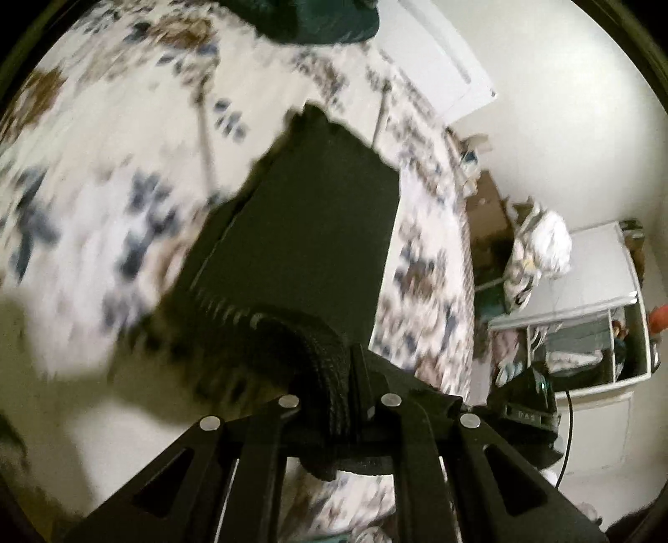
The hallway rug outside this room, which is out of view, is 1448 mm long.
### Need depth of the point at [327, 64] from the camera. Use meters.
About 0.465 metres.

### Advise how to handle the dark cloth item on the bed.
Grip an edge and lift gently.

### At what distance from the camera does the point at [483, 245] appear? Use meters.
About 1.867 metres.

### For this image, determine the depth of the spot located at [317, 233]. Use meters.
About 0.299 metres.

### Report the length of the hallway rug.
The hallway rug is 1448 mm long.

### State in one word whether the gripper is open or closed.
Closed

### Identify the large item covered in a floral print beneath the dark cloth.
It is a floral bedspread.

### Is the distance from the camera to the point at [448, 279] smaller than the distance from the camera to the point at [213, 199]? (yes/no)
No.

